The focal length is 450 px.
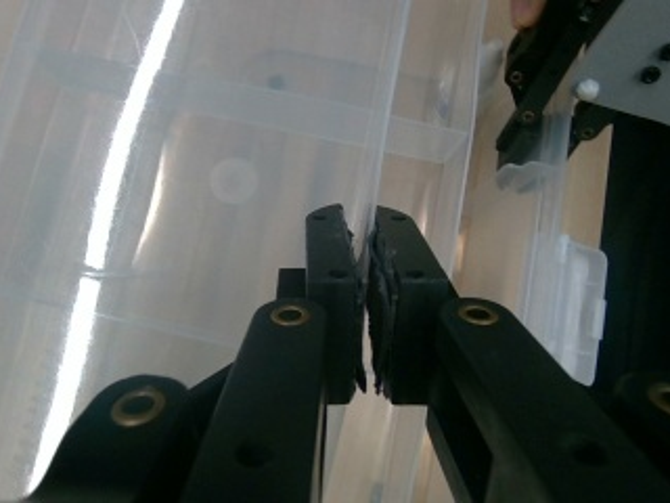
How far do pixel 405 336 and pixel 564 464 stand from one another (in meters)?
0.038

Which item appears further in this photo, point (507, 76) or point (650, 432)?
point (507, 76)

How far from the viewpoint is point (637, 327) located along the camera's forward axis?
312 mm

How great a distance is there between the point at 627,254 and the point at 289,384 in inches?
13.58

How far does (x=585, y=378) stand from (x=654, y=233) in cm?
16.0

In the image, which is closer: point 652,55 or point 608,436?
point 608,436

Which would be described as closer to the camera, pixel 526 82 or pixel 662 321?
pixel 526 82

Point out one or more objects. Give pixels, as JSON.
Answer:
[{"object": "inner tray", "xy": [195, 200]}]

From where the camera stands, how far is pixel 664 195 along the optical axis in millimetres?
334

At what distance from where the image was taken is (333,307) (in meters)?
0.086

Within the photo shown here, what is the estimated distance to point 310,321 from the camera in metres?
0.075

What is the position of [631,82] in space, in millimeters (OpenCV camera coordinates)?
(91, -52, 140)

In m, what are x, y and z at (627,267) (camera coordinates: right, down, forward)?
(0.207, 0.011, 0.327)

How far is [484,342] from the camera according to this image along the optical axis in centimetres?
6.9

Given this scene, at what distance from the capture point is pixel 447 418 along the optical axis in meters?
0.078

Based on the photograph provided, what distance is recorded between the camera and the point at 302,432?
0.053 meters

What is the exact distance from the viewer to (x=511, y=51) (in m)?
0.203

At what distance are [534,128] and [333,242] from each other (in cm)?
16.2
